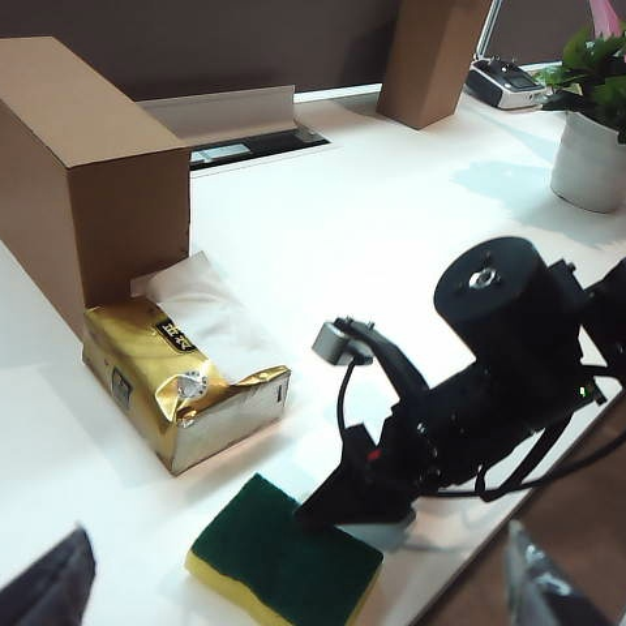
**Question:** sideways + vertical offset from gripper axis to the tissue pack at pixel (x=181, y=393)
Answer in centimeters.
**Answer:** Left by 11.3cm, down by 16.6cm.

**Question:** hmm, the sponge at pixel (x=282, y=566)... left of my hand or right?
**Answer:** Left.

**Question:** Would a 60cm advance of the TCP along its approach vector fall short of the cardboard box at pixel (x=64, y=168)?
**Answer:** No.

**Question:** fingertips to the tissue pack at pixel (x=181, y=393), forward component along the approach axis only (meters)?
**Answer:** ~0.266m.

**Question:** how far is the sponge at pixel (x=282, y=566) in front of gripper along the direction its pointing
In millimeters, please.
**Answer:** ~177mm.

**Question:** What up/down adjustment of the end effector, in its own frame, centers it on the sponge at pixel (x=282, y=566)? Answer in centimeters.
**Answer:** Down by 23.0cm.

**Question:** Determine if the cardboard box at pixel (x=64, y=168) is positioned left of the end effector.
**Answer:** Yes.

